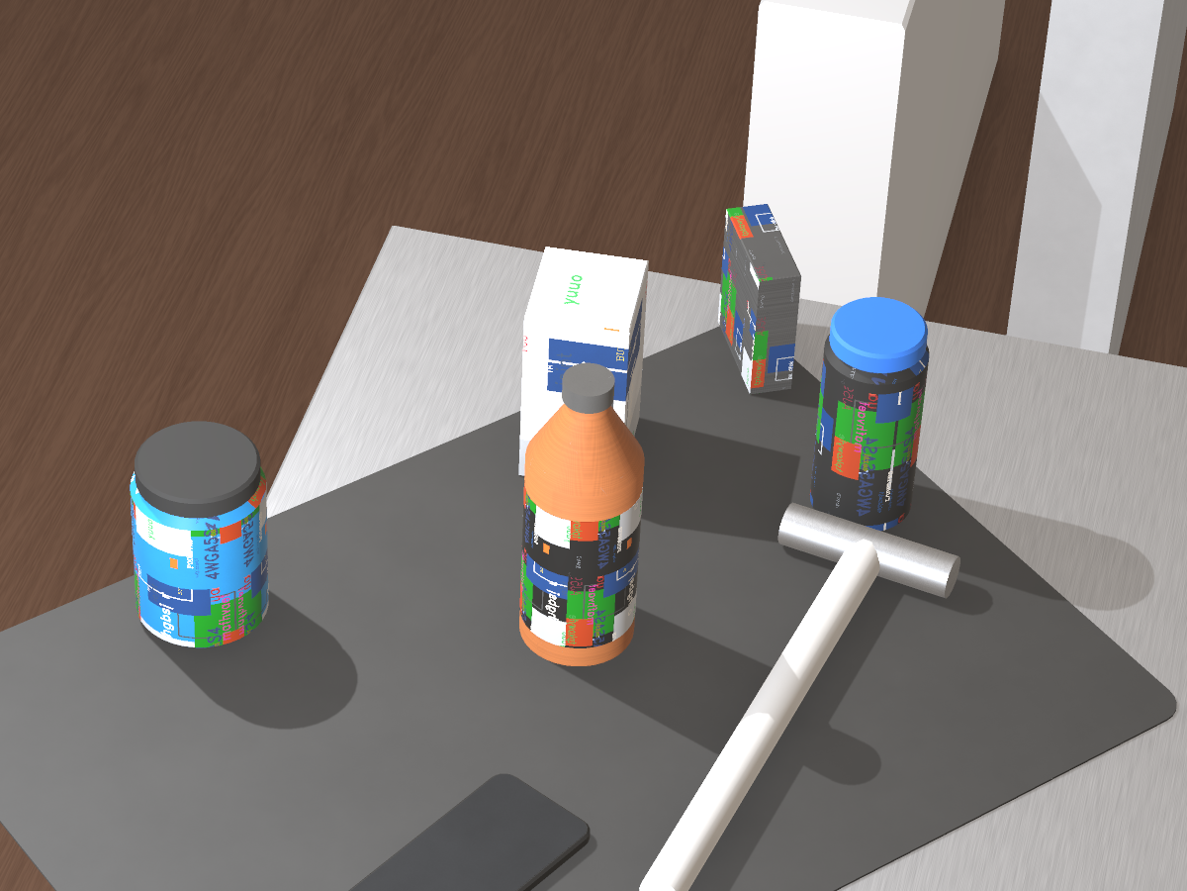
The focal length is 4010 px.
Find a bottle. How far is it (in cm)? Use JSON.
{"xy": [581, 527], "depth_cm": 232.6}
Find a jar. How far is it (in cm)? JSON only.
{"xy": [869, 413], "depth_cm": 242.8}
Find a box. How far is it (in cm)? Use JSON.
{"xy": [582, 329], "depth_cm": 244.3}
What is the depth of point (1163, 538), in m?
2.51
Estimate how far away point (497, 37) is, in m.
4.42
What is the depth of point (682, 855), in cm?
225.1
